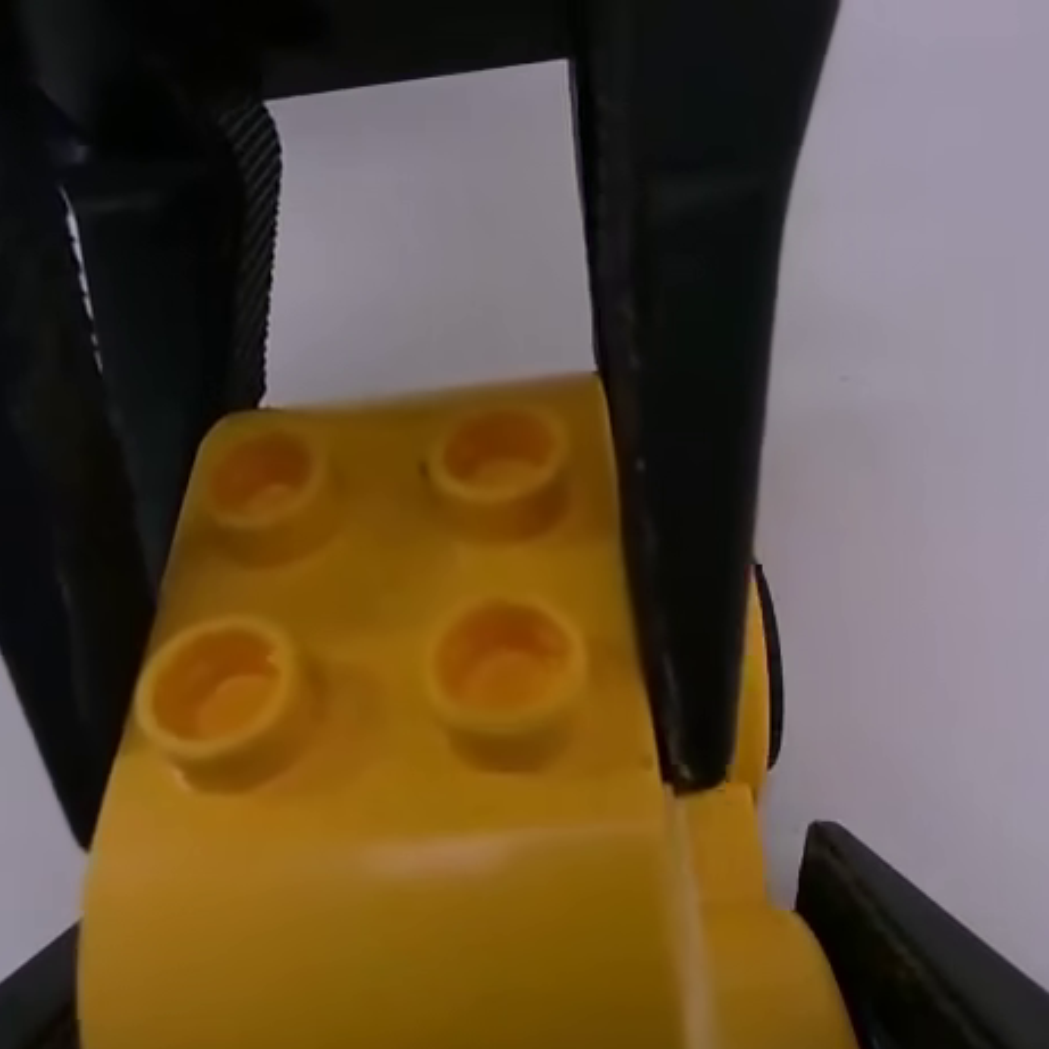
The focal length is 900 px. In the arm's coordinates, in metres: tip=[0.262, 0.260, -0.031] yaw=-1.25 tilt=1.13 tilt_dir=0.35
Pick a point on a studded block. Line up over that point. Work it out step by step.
Studded block: at (383, 592)
Going straight down, the gripper lands at: (516, 883)
Error right in the image ≈ -0.007 m
Error up in the image ≈ 0.004 m
Image right, in the arm's axes = (cos(yaw), sin(yaw)) = (cos(-1.25), sin(-1.25)) = (0.315, -0.949)
Image up, in the arm's axes = (-sin(yaw), cos(yaw)) = (0.949, 0.315)
Move = error right * image right + error up * image up = -0.007 * (0.315, -0.949) + 0.004 * (0.949, 0.315) = (0.002, 0.008) m
Goal = tip + move = (0.262, 0.260) + (0.002, 0.008) = (0.264, 0.268) m
Length of the move = sqrt(0.002^2 + 0.008^2) = 0.008 m
Lined up to begin with (within 0.02 m)? 0.008 < 0.02, so yes
